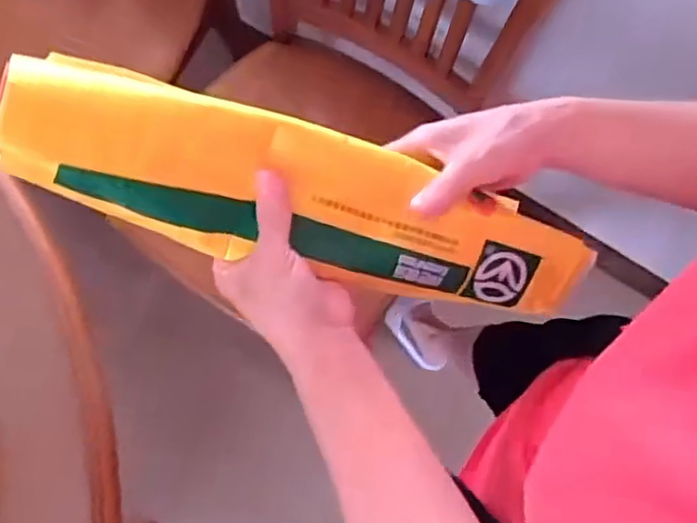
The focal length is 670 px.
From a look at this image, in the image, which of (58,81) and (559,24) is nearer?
(58,81)

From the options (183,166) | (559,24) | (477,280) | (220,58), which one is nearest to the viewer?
(183,166)

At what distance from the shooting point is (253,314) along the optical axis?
1.318 feet

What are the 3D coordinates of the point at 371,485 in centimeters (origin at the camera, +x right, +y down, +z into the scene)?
(1.3, 12.7, 38.3)

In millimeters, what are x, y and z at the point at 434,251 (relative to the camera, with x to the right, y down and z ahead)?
(56, -6, 437)

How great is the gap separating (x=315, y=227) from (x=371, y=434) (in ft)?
0.426

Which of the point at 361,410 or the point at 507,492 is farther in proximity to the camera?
the point at 507,492

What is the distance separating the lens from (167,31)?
1.182 meters

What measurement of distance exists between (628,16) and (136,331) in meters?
0.960

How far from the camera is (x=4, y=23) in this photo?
1155 mm

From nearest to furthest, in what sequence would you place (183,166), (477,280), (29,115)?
(29,115)
(183,166)
(477,280)

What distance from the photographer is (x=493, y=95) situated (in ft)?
2.925

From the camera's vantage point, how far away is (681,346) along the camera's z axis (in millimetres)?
305

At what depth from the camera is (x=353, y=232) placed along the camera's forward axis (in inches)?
16.75

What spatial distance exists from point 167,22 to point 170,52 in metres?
0.054

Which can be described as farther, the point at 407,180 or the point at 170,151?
the point at 407,180

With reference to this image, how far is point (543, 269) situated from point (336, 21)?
0.614m

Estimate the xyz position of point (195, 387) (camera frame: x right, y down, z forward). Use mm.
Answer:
(-309, 253, 1337)

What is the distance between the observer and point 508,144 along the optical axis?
1.389 ft

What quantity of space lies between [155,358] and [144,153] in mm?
1005

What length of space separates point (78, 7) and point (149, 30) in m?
0.126

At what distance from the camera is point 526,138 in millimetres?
428

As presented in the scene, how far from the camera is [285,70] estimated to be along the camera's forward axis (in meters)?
1.020
